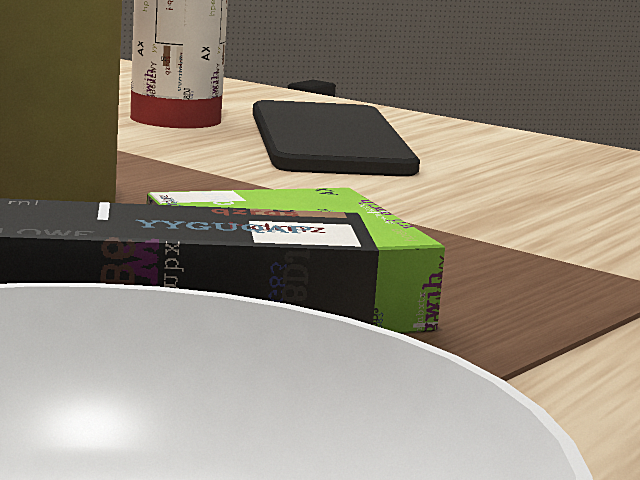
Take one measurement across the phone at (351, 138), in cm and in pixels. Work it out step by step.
Actual size ≈ 7.0 cm
Endpoints: (260, 134), (404, 141)
Size in the image = √((404 - 260)² + (141 - 134)²) = 144 px
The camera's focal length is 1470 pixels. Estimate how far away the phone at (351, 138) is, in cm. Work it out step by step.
Depth = focal length × actual size / size in the image = 1470 × 7.0 / 144 = 71.5 cm
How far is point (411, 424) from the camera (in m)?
0.314
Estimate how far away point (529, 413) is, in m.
0.291
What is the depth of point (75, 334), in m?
0.344
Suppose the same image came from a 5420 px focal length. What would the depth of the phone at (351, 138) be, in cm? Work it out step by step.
Depth = focal length × actual size / size in the image = 5420 × 7.0 / 144 = 263.5 cm
